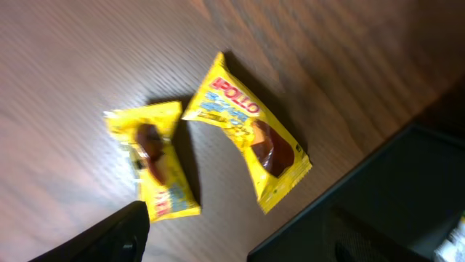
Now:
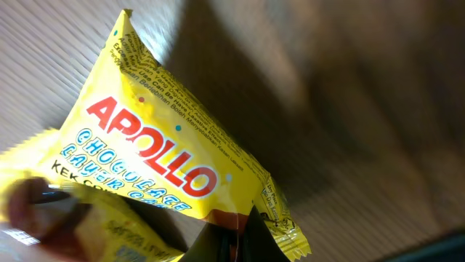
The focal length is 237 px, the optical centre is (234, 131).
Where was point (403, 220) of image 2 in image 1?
[340, 150]
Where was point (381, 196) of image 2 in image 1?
[324, 133]
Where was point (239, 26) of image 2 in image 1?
[242, 44]
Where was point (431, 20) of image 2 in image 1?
[324, 38]
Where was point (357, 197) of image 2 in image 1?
[311, 136]
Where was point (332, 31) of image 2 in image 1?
[284, 45]
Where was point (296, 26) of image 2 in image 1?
[268, 43]
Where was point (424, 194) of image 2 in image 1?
[346, 130]
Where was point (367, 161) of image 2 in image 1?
[312, 111]
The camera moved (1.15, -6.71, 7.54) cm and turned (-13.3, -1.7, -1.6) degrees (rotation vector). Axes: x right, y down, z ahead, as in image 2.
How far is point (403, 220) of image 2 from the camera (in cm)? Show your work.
Match in image 1: (340, 150)
Lens distortion: small
Without the rotation = (340, 150) rotated by (13.3, 1.7, 1.6) degrees = (350, 98)
Shift in y = 98 - 220 = -122 px
Pixels from centre = 98 - 131 = -33 px
Depth = (focal length * move down - pixels from centre * move ahead) / shift = (237 * (-6.71) - (-33) * 7.54) / (-122) = (-1590.27 - (-248.82)) / (-122) = -1341.45 / (-122) = 11.0 cm
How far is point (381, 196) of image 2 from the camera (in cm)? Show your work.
Match in image 1: (324, 133)
Lens distortion: small
Without the rotation = (324, 133) rotated by (13.3, 1.7, 1.6) degrees = (335, 80)
Shift in y = 80 - 196 = -116 px
Pixels from centre = 80 - 131 = -51 px
Depth = (focal length * move down - pixels from centre * move ahead) / shift = (237 * (-6.71) - (-51) * 7.54) / (-116) = (-1590.27 - (-384.54)) / (-116) = -1205.73 / (-116) = 10.4 cm
